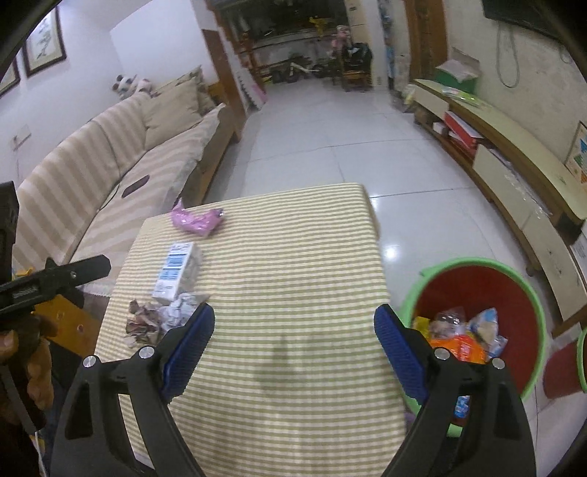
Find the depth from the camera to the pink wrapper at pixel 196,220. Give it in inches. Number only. 15.7
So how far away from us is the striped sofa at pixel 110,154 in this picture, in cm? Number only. 91.6
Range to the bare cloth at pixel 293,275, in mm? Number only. 324
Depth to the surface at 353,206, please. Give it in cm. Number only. 38.7
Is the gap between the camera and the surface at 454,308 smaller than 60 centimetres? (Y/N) Y
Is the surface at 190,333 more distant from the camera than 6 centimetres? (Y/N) Y
